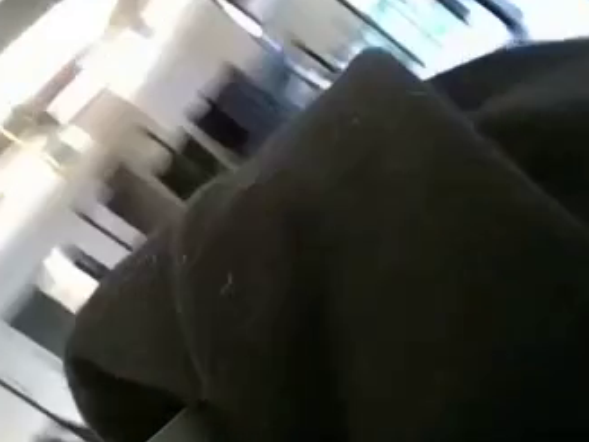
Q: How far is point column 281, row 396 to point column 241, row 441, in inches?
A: ~0.3 inches
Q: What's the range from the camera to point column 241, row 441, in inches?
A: ~2.4 inches
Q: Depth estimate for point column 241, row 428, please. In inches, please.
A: ~2.4 inches
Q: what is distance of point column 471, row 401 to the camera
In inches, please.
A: ~2.4 inches
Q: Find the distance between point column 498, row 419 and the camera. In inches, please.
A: ~2.4 inches
